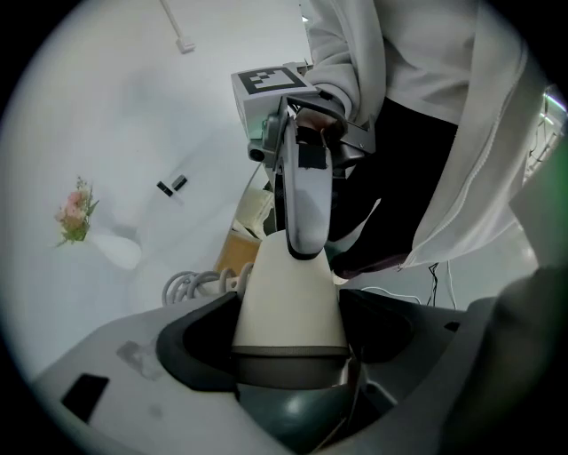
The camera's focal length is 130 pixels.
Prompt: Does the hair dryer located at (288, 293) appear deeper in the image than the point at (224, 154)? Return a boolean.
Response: false

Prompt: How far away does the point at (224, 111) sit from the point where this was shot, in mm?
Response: 660 millimeters

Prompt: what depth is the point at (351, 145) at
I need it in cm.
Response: 11.1 centimeters

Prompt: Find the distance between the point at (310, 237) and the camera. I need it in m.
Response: 0.078 meters

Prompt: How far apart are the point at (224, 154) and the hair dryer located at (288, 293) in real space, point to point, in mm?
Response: 580 millimeters

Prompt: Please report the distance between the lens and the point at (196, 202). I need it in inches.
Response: 14.3 inches

